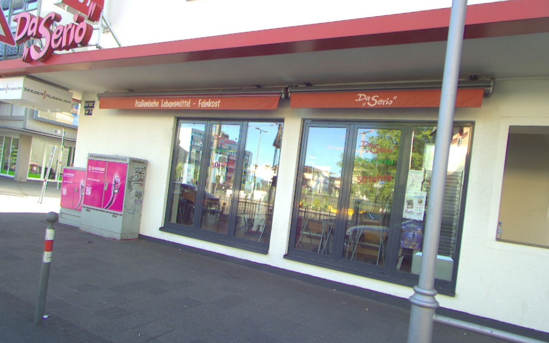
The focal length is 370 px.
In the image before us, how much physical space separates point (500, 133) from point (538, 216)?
246 centimetres

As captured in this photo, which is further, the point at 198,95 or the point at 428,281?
the point at 198,95

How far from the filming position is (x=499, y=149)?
5.05 m

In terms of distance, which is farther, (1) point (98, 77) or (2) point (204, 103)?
(1) point (98, 77)

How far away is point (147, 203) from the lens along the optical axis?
8.06 m

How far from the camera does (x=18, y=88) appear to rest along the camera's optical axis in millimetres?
8458

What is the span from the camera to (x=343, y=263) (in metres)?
5.89

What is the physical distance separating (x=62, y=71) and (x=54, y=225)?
3.45 metres

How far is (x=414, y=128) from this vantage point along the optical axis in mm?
5643

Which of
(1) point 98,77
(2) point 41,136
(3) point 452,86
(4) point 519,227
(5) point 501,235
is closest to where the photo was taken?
(3) point 452,86

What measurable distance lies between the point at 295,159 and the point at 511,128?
319 centimetres

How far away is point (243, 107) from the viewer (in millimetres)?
6645

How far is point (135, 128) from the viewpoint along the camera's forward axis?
8.48 m

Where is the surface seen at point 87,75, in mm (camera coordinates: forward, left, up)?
(7770, 3956, 1951)

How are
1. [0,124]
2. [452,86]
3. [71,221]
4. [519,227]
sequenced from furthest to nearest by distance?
[0,124] → [71,221] → [519,227] → [452,86]

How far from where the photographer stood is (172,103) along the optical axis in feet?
24.6

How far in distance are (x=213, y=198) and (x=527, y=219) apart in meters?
7.39

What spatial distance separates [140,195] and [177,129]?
1.63m

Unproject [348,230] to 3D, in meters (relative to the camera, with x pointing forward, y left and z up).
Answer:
(6.36, -1.28, -0.99)

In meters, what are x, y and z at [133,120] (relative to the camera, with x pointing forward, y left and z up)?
(8.54, 3.29, 1.14)

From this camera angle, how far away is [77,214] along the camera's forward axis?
28.2 ft

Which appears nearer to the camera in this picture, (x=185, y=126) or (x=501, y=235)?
(x=501, y=235)

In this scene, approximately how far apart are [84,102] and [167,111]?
3053 millimetres
